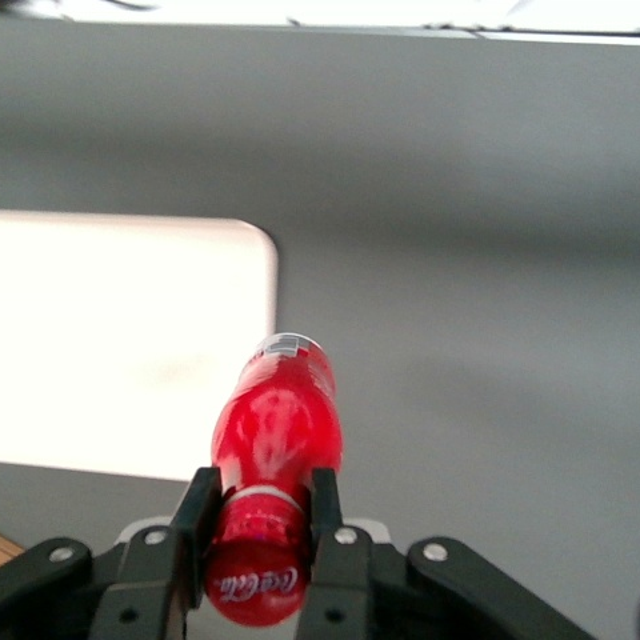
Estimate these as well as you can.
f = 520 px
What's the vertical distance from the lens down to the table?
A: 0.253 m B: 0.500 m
B
